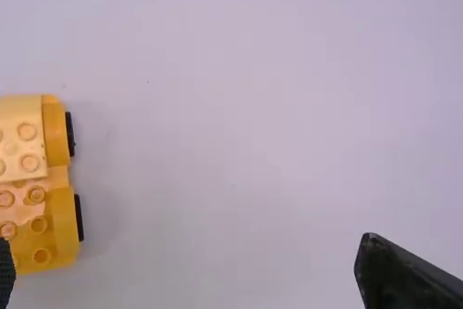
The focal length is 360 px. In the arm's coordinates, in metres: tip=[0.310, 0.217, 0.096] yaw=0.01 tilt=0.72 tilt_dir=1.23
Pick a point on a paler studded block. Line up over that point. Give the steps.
Paler studded block: pixel (10, 138)
Spot straight below the gripper: (123, 227)
Gap right in the image ≈ -0.062 m
Gap up in the image ≈ 0.047 m
Image right, in the arm's axes = (cos(yaw), sin(yaw)) = (cos(0.01), sin(0.01)) = (1.000, 0.010)
Image up, in the arm's axes = (-sin(yaw), cos(yaw)) = (-0.010, 1.000)
Move = gap right × image right + gap up × image up = -0.062 × (1.000, 0.010) + 0.047 × (-0.010, 1.000) = (-0.062, 0.046) m
New position = tip + move = (0.310, 0.217) + (-0.062, 0.046) = (0.248, 0.263) m
Length of the move = √((-0.062)² + 0.046²) = 0.077 m
Already lined up (within 0.02 m)? 0.077 ≥ 0.02, so no
